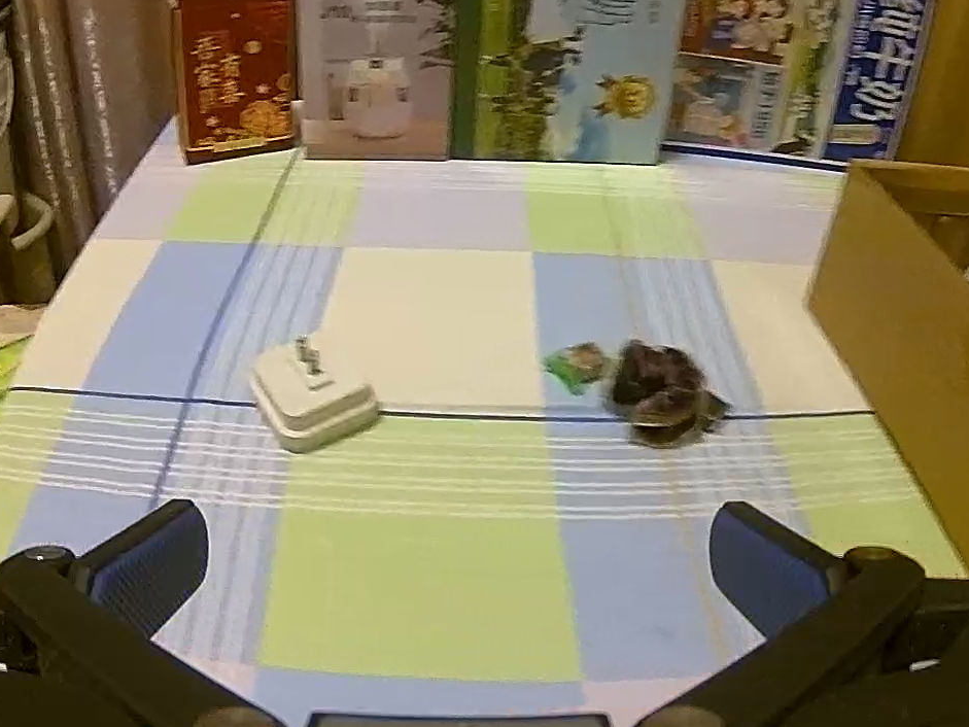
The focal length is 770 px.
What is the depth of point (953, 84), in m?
0.80
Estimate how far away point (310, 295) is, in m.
0.55
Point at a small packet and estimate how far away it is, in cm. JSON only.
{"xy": [580, 367], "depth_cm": 48.3}
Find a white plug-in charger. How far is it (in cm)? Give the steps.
Location: (311, 399)
Endpoints: (291, 342), (333, 440)
Apparent size = √((333 - 291)² + (440 - 342)²) = 107 px
Real size ≈ 6.4 cm
Depth = focal length × real size / apparent size = 770 × 6.4 / 107 = 46.1 cm
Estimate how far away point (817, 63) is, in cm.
69.3
